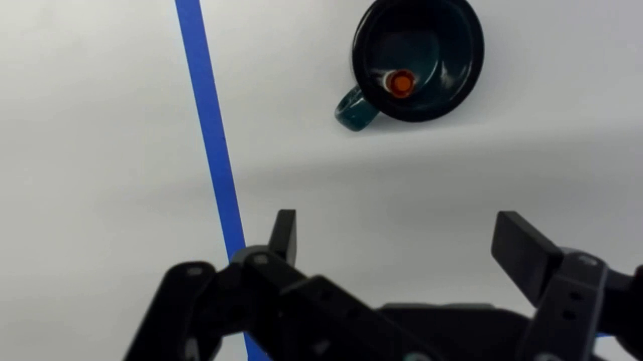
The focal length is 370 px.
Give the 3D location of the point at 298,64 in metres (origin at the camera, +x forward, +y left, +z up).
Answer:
(0.376, 0.025, 0.121)

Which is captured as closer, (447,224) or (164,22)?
(164,22)

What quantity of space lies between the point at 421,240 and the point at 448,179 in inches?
3.11

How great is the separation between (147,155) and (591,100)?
478 millimetres

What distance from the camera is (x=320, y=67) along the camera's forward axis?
0.378 meters

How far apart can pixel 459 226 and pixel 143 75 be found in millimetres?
384

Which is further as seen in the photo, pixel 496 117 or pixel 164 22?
pixel 496 117

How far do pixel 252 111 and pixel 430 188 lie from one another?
21.4 centimetres

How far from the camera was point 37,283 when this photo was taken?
45.4 cm

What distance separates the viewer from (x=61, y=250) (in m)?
0.439

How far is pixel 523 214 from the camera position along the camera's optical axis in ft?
1.402

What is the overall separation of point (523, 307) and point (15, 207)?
0.621 m

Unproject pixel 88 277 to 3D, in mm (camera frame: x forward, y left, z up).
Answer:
(450, 287, -117)

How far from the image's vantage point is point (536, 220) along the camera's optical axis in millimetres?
430

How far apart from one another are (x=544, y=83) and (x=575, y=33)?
0.054 m

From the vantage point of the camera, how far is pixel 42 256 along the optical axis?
1.449 ft

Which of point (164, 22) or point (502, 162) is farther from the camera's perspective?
point (502, 162)

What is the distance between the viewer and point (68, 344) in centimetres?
48.2

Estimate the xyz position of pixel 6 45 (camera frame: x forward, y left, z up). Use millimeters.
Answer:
(369, 317, 137)

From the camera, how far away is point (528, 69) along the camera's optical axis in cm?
37.9

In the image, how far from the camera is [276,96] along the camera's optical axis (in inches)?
15.18

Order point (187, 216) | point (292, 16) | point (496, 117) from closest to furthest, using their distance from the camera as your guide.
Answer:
point (292, 16)
point (496, 117)
point (187, 216)

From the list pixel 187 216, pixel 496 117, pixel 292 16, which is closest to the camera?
pixel 292 16
